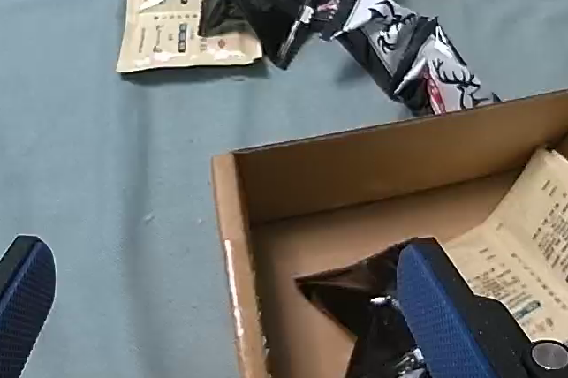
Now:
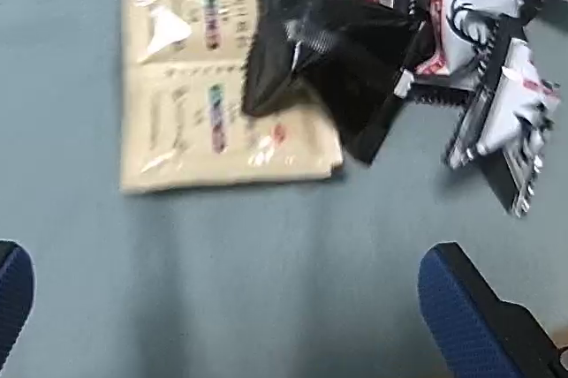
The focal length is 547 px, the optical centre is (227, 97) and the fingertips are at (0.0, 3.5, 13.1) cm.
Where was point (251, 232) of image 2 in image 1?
[201, 103]
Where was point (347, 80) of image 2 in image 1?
[265, 4]
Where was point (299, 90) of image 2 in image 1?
[238, 24]
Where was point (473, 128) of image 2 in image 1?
[341, 19]
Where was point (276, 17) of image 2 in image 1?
out of view
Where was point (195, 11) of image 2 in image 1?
out of view
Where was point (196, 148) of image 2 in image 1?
[167, 51]
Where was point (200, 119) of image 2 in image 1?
[171, 38]
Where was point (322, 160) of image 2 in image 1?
[249, 57]
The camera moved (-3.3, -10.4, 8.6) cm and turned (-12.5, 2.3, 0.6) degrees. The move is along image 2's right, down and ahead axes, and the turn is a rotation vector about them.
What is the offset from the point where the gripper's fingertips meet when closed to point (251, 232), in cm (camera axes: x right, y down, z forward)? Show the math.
Match in image 1: (201, 103)
Lens distortion: small
Without the rotation = (201, 103) rotated by (12.5, -2.3, -0.6) degrees = (177, -18)
Disparity in y = -18 − 232 = -250 px
Pixels from centre = -18 − 97 = -115 px
Depth = (focal length × move down − pixels from centre × move ahead) / disparity = (547 × (-10.4) − (-115) × 8.6) / (-250) = (-5688.8 − (-989)) / (-250) = -4699.8 / (-250) = 18.8 cm
Right of the camera ≈ 0.8 cm
Down from the camera ≈ 4.8 cm
Offset = (right, down, depth) − fingertips = (0.8, 4.8, 18.8) − (0.0, 3.5, 13.1) = (0.8, 1.3, 5.7) cm
Would closing now pinch that exact spot? no
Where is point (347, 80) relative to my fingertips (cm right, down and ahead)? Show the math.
Match in image 1: (265, 4)
Lens distortion: small
Without the rotation = (265, 4) rotated by (12.5, -2.3, -0.6) degrees = (243, -126)
Disparity in y = -126 − 80 = -206 px
Pixels from centre = -126 − 97 = -223 px
Depth = (focal length × move down − pixels from centre × move ahead) / disparity = (547 × (-10.4) − (-223) × 8.6) / (-206) = (-5688.8 − (-1917.8)) / (-206) = -3771 / (-206) = 18.3 cm
Right of the camera = (x − centre x) × depth / focal length = (347 − 227) × 18.3 / 547 = 4.0 cm
Down from the camera = (y − centre y) × depth / focal length = (80 − 97) × 18.3 / 547 = -0.6 cm
Offset = (right, down, depth) − fingertips = (4.0, -0.6, 18.3) − (0.0, 3.5, 13.1) = (4.0, -4.1, 5.2) cm
Would closing now pinch that exact spot? no
